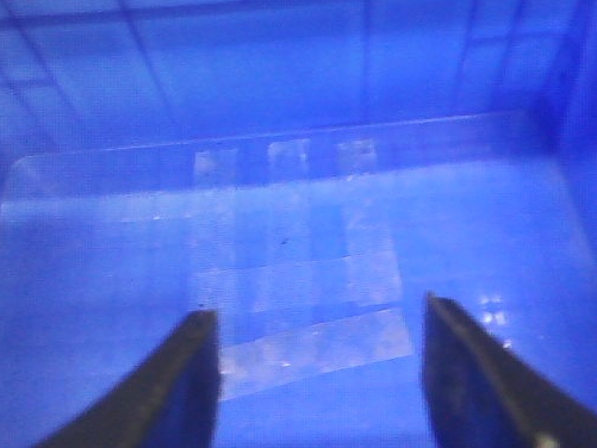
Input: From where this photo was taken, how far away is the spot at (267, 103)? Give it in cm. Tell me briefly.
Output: About 39.3 cm.
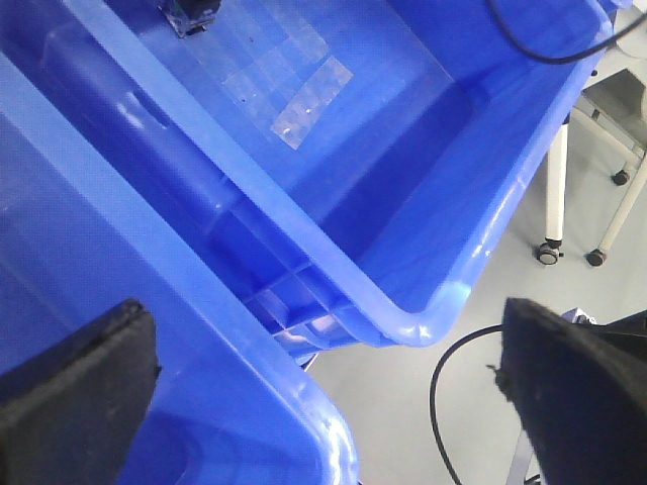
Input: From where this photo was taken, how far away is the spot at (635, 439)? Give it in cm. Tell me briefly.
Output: About 7.2 cm.
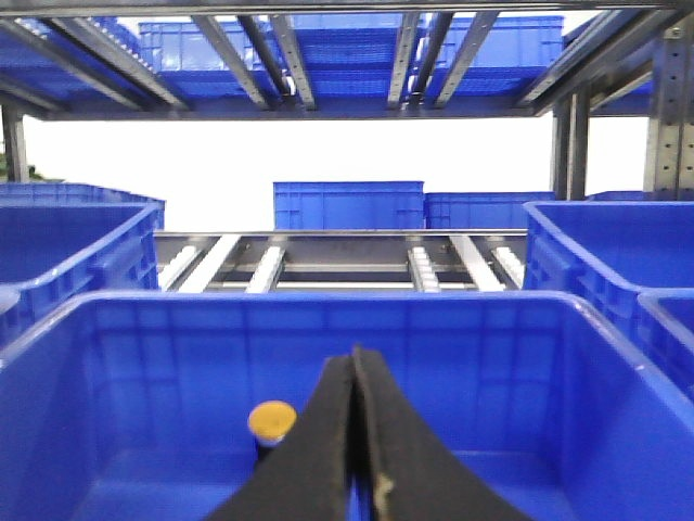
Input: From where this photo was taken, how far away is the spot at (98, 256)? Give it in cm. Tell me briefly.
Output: About 56.6 cm.
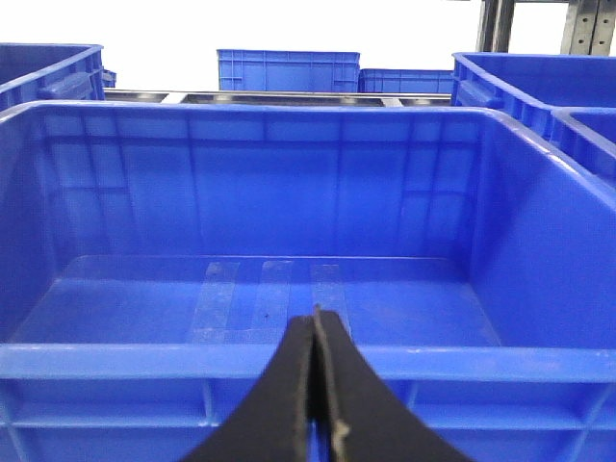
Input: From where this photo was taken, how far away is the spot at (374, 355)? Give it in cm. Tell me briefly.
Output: About 17.5 cm.
